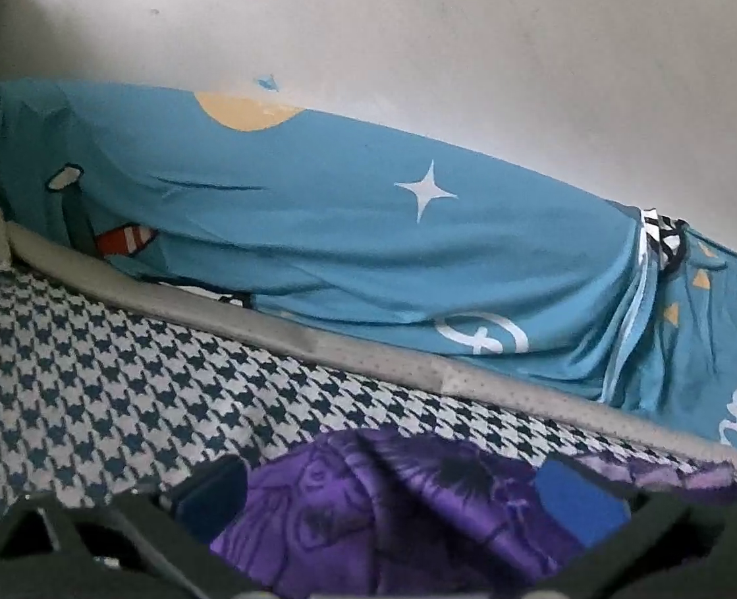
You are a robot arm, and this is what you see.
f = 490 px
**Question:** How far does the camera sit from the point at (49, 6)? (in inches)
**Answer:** 17.7

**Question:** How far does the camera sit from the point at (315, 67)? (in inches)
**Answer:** 17.5

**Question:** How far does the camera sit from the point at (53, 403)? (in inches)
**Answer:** 10.7

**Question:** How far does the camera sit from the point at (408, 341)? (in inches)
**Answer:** 15.6

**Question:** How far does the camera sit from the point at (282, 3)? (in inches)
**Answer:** 16.6

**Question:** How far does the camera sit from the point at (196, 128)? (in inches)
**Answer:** 16.0

